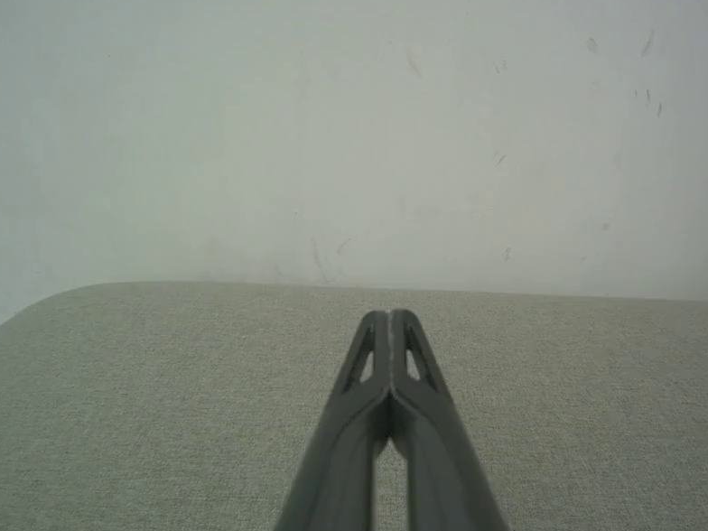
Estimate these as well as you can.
In camera coordinates, the surface at (694, 259) has a depth of 57 centimetres.
Along the viewing axis, the surface at (265, 309) lies beyond the surface at (637, 396) by 14 centimetres.
The camera depth at the surface at (406, 54) is 50 centimetres.
